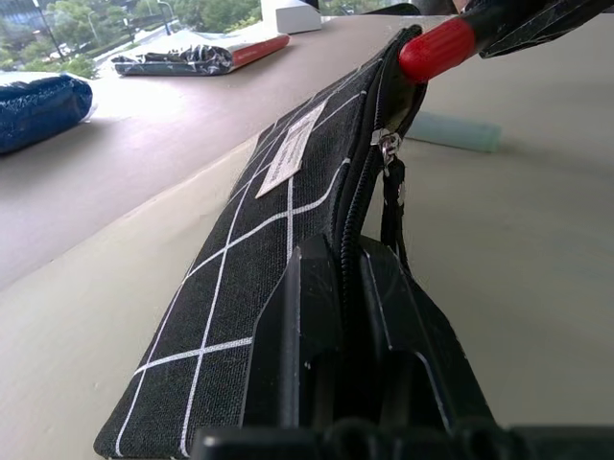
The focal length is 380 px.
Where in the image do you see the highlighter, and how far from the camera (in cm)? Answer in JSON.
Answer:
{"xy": [451, 130], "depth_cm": 25.7}

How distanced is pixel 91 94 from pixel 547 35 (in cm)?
38.9

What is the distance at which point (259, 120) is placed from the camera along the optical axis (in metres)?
0.326

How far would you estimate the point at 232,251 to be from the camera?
0.481 feet

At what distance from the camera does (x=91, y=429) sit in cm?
12.7

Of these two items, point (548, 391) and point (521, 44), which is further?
point (521, 44)

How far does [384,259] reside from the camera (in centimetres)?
7.8

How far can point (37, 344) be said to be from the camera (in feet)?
0.523

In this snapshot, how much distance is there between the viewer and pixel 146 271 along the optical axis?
7.42 inches

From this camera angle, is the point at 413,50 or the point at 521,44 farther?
the point at 521,44

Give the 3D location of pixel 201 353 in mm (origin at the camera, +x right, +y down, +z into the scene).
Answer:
(-33, 39, 119)

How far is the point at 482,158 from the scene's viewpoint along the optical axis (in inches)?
9.58

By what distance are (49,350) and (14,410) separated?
0.026m

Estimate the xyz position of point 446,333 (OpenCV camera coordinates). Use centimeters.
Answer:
(2.4, 1.8, 6.5)

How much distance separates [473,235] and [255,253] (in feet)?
0.378

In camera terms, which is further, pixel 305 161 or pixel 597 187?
pixel 597 187

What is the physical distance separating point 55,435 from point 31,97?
12.55 inches

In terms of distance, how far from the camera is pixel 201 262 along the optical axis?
16.5 centimetres
